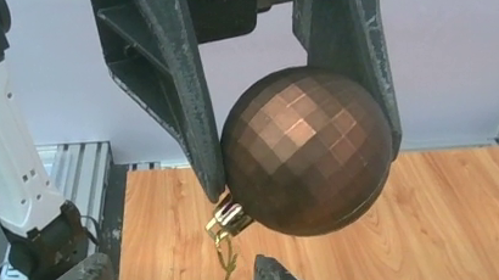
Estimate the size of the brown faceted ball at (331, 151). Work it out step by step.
Real size ~ 4.5 cm
Edges: (222, 151), (392, 151)
Size in the image = 392 - 222 = 170 px
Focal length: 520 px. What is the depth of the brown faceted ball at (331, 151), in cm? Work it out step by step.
Depth = focal length * real size / size in the image = 520 * 4.5 / 170 = 13.8 cm
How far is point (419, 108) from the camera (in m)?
0.910
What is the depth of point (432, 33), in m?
0.813
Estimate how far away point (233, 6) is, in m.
0.198
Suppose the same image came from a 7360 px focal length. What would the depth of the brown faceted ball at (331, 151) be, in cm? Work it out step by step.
Depth = focal length * real size / size in the image = 7360 * 4.5 / 170 = 194.8 cm
